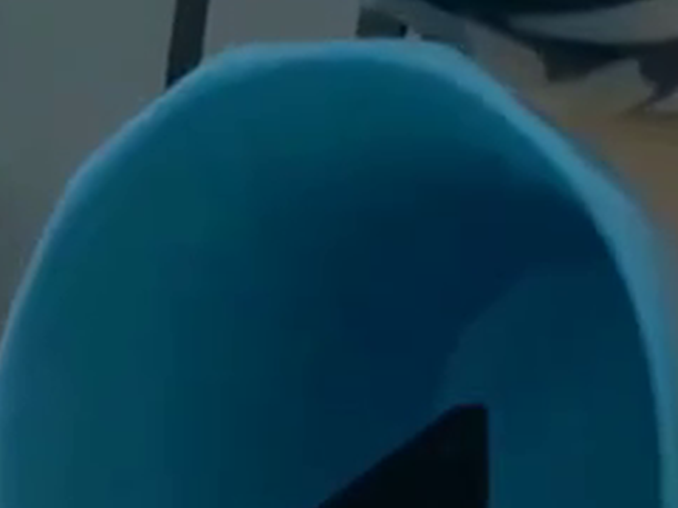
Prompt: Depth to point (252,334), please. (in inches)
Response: Estimated at 5.1 in.

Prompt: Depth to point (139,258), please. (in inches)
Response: Estimated at 4.5 in.

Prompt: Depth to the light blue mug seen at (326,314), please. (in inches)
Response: Estimated at 5.3 in.

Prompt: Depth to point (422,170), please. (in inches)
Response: Estimated at 4.7 in.

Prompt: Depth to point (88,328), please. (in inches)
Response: Estimated at 4.5 in.

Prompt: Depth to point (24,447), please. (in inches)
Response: Estimated at 4.3 in.

